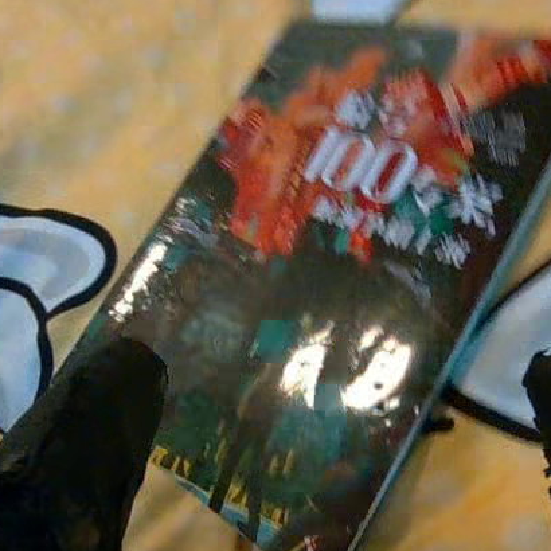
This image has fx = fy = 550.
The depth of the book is 186 millimeters.
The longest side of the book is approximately 187 millimeters.
